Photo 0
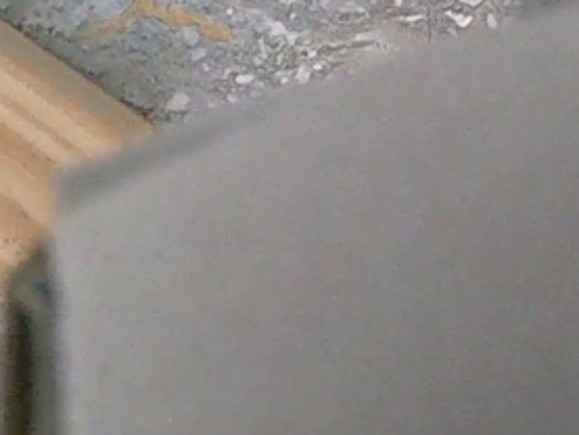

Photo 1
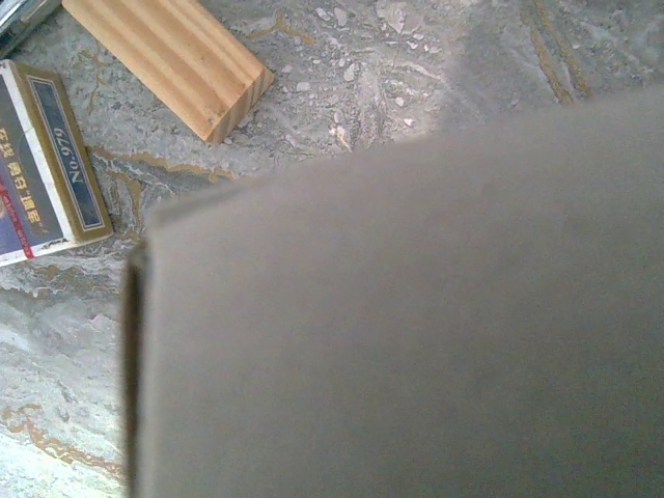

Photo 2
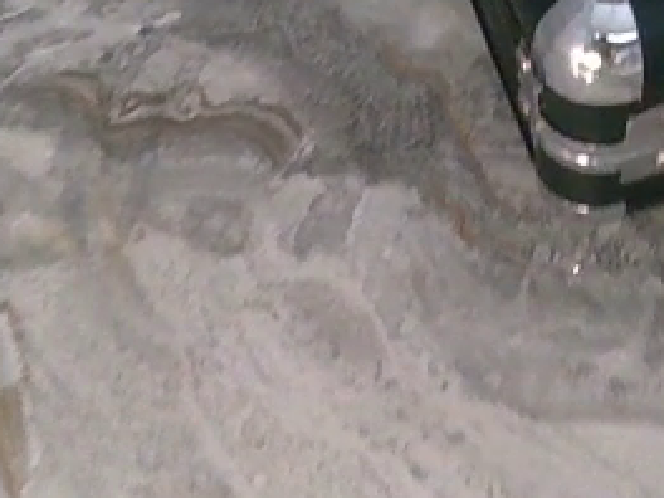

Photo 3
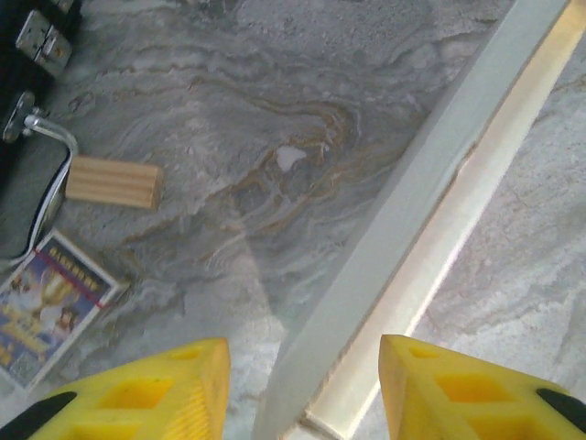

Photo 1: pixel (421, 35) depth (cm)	12.5
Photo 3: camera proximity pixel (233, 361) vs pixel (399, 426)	pixel (399, 426)
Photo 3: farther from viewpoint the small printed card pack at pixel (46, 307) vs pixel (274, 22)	pixel (274, 22)
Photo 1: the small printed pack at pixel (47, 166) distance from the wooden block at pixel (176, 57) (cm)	5.5
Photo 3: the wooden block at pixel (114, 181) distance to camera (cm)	24.6
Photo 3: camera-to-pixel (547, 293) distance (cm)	26.1
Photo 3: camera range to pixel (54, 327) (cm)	22.9
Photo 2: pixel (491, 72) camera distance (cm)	24.4
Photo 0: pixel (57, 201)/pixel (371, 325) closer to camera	pixel (371, 325)
